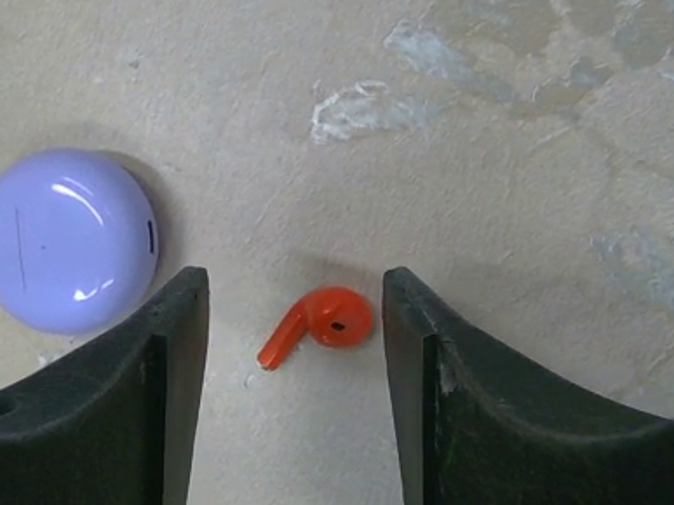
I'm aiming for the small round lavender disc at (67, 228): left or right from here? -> Left, that's it.
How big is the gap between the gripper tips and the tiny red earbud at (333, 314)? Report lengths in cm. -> Estimated at 2.1 centimetres.
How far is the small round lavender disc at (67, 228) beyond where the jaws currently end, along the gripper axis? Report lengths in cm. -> Something like 2.3 centimetres.
